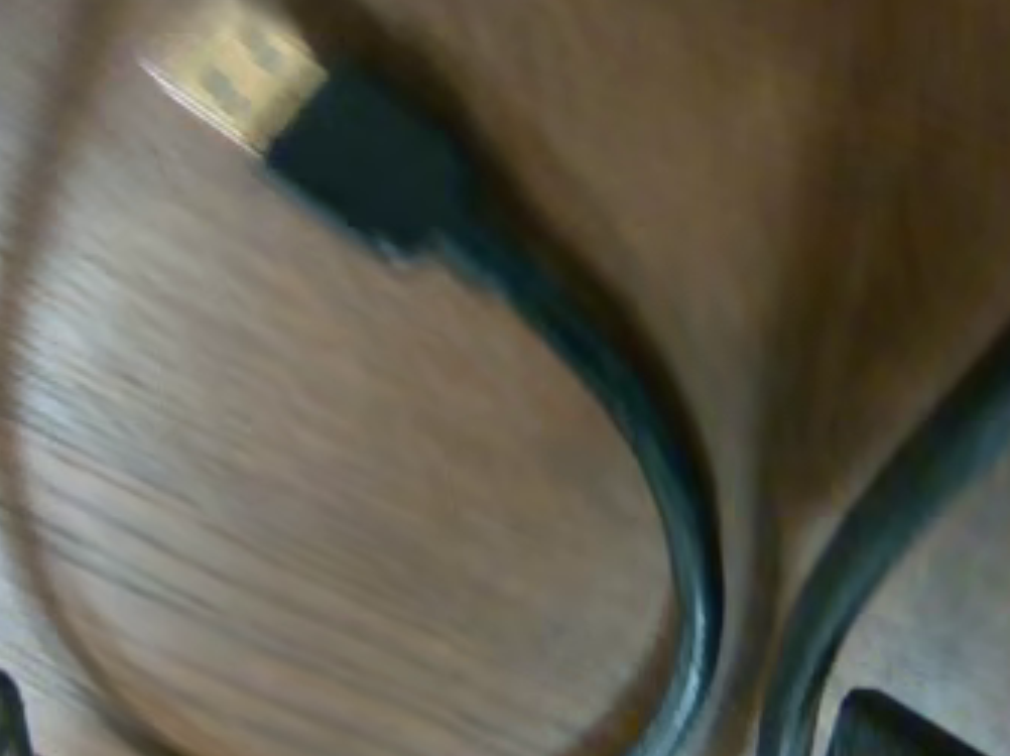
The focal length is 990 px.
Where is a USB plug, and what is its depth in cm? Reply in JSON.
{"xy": [312, 113], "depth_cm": 10.4}
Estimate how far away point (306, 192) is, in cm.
10.7
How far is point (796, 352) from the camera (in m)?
0.103
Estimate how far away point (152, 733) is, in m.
0.158
